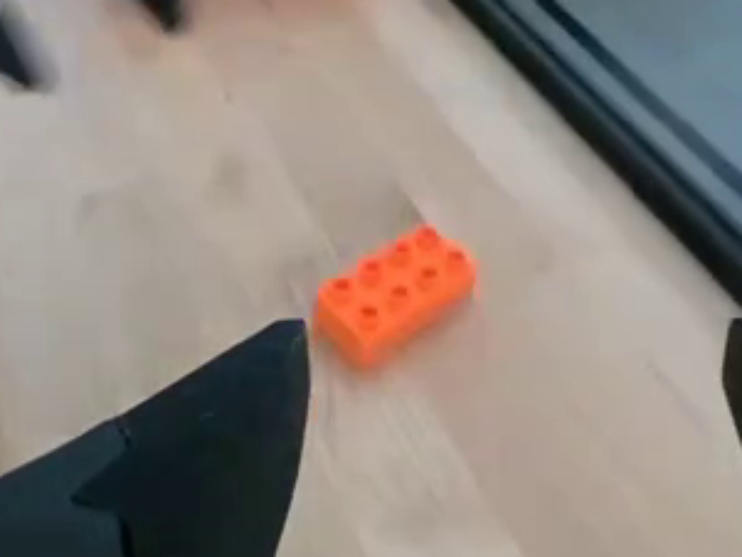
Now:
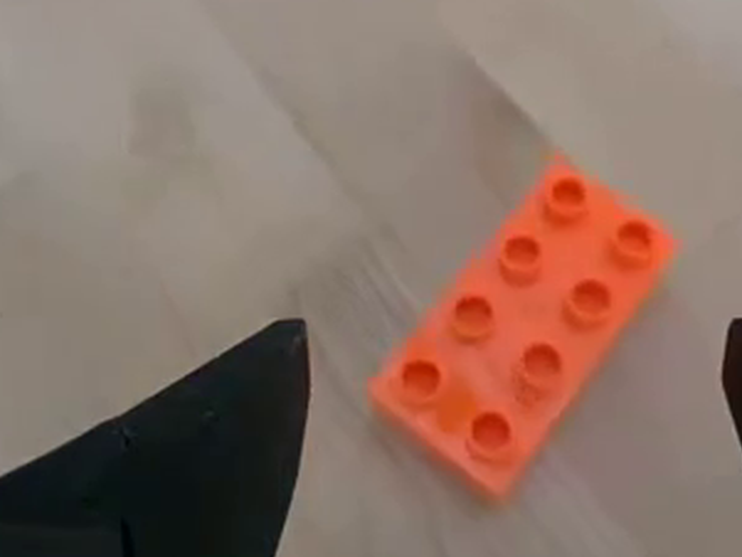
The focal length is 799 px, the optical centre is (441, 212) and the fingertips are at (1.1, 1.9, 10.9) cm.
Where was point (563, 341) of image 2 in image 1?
[412, 289]
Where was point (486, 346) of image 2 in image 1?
[375, 282]
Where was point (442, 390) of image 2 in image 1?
[350, 292]
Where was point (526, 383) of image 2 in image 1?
[391, 300]
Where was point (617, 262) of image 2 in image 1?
[445, 264]
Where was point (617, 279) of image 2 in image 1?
[444, 271]
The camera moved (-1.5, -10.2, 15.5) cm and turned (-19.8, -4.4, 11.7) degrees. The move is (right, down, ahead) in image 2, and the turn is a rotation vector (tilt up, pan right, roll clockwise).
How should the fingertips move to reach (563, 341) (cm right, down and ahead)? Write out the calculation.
In image 1: (412, 289)
Lens distortion: small
With the camera's turn undone = (412, 289) rotated by (19.8, 4.4, -11.7) degrees = (461, 8)
Parallax in y = 8 - 341 = -333 px
Pixels from centre = 8 - 212 = -204 px
Depth = (focal length × move down - pixels from centre × move ahead) / parallax = (799 × (-10.2) - (-204) × 15.5) / (-333) = (-8149.8 - (-3162)) / (-333) = -4987.8 / (-333) = 15.0 cm
Right of the camera = (x - centre x) × depth / focal length = (563 - 441) × 15.0 / 799 = 2.3 cm
Down from the camera = (y - centre y) × depth / focal length = (341 - 212) × 15.0 / 799 = 2.4 cm
Offset = (right, down, depth) - fingertips = (2.3, 2.4, 15.0) - (1.1, 1.9, 10.9) = (1.2, 0.5, 4.1) cm
Between the fingers? no
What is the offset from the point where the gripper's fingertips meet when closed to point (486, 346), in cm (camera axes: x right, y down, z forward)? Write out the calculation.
In image 1: (375, 282)
Lens distortion: small
With the camera's turn undone = (375, 282) rotated by (19.8, 4.4, -11.7) degrees = (423, 9)
Parallax in y = 9 - 346 = -337 px
Pixels from centre = 9 - 212 = -203 px
Depth = (focal length × move down - pixels from centre × move ahead) / parallax = (799 × (-10.2) - (-203) × 15.5) / (-337) = (-8149.8 - (-3146.5)) / (-337) = -5003.3 / (-337) = 14.8 cm
Right of the camera = (x - centre x) × depth / focal length = (486 - 441) × 14.8 / 799 = 0.8 cm
Down from the camera = (y - centre y) × depth / focal length = (346 - 212) × 14.8 / 799 = 2.5 cm
Offset = (right, down, depth) - fingertips = (0.8, 2.5, 14.8) - (1.1, 1.9, 10.9) = (-0.3, 0.6, 3.9) cm
Between the fingers? no
